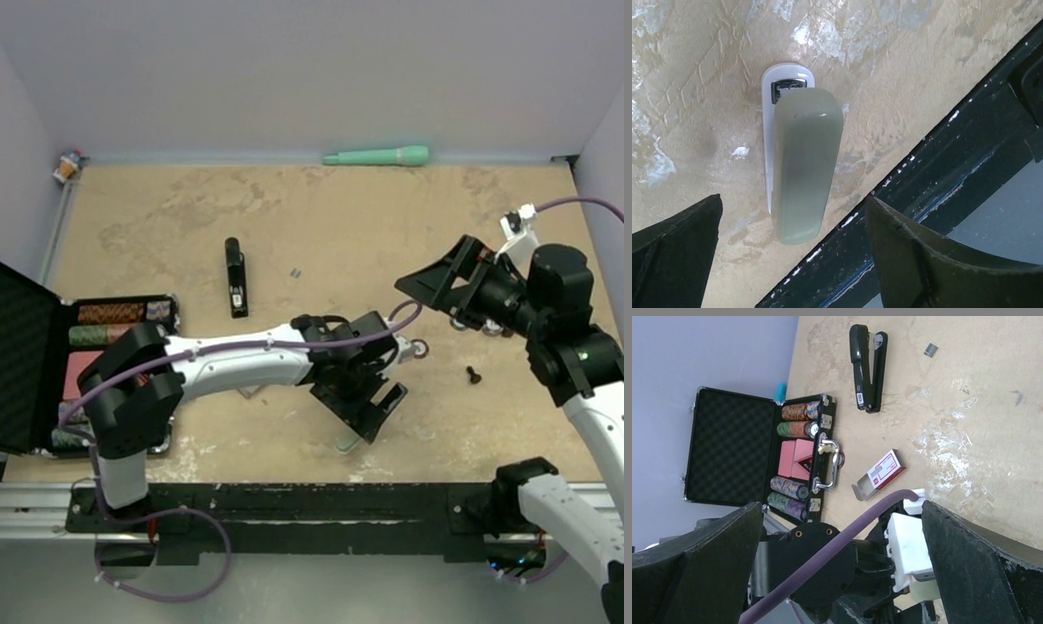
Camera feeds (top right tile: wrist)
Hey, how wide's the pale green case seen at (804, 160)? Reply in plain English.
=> Somewhere near 2.9 centimetres.
